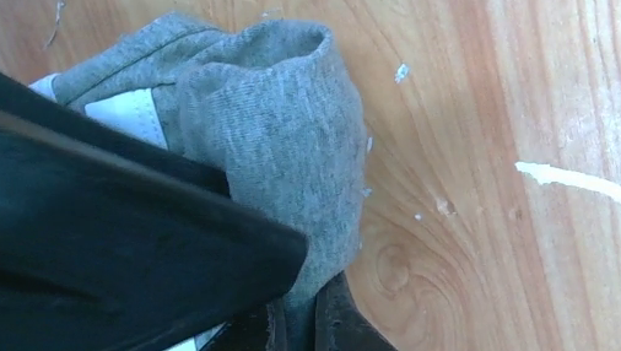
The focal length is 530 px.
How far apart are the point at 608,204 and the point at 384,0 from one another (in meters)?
0.078

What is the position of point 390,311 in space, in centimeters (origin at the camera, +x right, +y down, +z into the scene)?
(2.5, 4.2, 16.3)

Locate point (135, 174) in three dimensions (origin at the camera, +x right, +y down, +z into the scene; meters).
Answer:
(-0.028, 0.000, 0.084)

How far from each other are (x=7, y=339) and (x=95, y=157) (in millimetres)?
31

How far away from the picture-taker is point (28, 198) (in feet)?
0.248

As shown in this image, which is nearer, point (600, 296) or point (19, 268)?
point (19, 268)

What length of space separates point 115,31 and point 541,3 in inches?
4.77

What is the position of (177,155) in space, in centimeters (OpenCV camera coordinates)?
(-3.1, -0.5, 12.5)

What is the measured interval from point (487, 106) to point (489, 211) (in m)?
0.029

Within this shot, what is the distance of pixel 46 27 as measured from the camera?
0.174 m

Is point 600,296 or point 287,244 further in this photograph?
point 600,296

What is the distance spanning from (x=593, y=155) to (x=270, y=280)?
0.091 meters

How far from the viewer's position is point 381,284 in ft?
0.530

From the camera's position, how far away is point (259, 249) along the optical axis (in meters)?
0.093

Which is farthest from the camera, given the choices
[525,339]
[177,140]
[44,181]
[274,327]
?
[525,339]

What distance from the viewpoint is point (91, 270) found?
0.083m

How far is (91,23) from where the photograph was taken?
169 mm

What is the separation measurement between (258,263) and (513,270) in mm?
86

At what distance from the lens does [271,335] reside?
0.303 feet

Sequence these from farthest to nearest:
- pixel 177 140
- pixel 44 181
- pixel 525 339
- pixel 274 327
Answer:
pixel 525 339
pixel 177 140
pixel 274 327
pixel 44 181

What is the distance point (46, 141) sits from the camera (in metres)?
0.075

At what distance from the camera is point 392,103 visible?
146 mm
